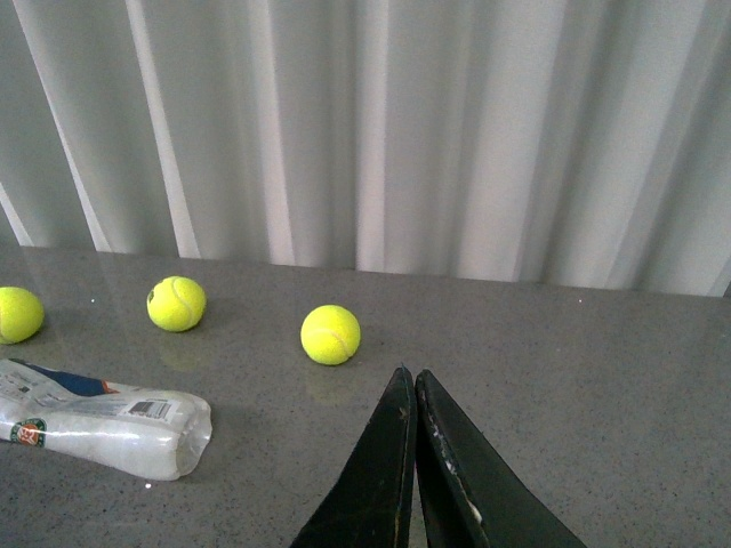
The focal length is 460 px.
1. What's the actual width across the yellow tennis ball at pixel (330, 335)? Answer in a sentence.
To fit around the yellow tennis ball at pixel (330, 335), the fingers should spread 0.066 m.
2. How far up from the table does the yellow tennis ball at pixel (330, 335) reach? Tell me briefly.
The yellow tennis ball at pixel (330, 335) stands 0.061 m high.
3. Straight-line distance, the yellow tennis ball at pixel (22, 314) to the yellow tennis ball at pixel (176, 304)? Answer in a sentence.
Between the yellow tennis ball at pixel (22, 314) and the yellow tennis ball at pixel (176, 304), the distance is 0.181 m.
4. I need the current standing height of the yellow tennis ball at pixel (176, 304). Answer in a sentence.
The yellow tennis ball at pixel (176, 304) rises 0.060 m from the table.
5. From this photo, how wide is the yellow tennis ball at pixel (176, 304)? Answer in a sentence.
The span of the yellow tennis ball at pixel (176, 304) from edge to edge is 0.066 m.
